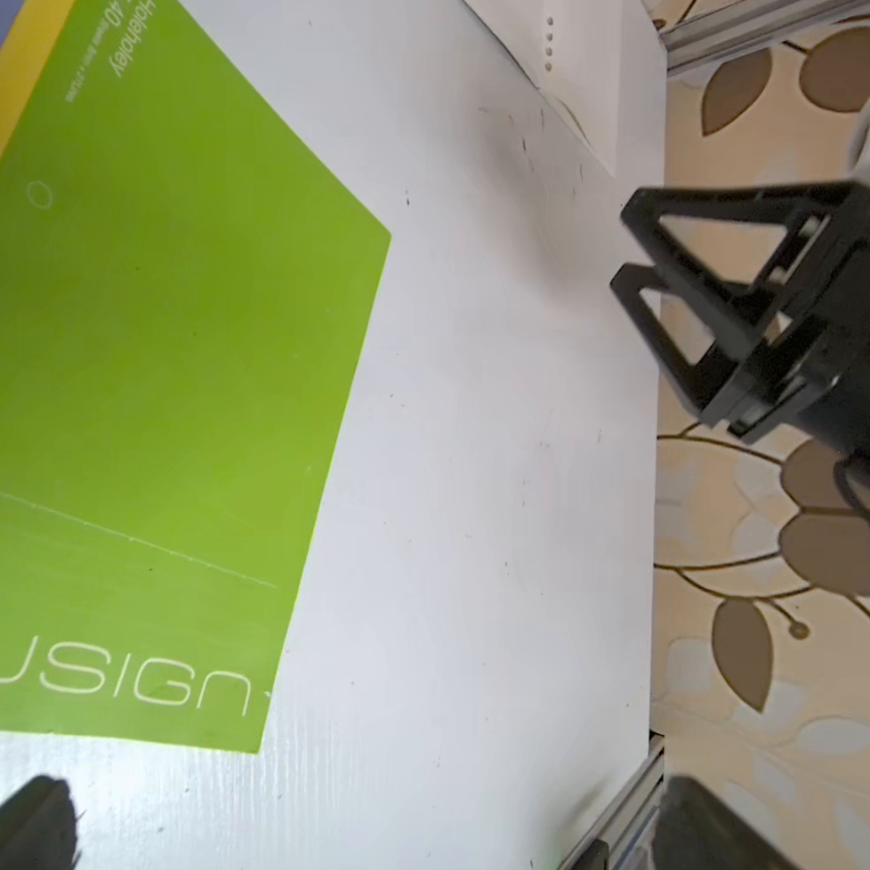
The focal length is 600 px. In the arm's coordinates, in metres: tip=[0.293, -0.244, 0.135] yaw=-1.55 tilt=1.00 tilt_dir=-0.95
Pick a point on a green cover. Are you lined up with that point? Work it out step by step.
Green cover: pixel (57, 569)
Going straight down, the gripper lands at: (39, 668)
Offset right in the picture ≈ 0.005 m
Offset up in the picture ≈ 0.025 m
Picture right, in the arm's axes = (cos(yaw), sin(yaw)) = (cos(-1.55), sin(-1.55)) = (0.021, -1.000)
Picture up, in the arm's axes = (-sin(yaw), cos(yaw)) = (1.000, 0.021)
Move = offset right · picture right + offset up · picture up = 0.005 · (0.021, -1.000) + 0.025 · (1.000, 0.021) = (0.025, -0.004) m
Target = tip + move = (0.293, -0.244) + (0.025, -0.004) = (0.318, -0.248) m
Length of the move = √(0.025² + (-0.004)²) = 0.025 m
Lined up (within 0.02 m)? 0.025 ≥ 0.02, so no
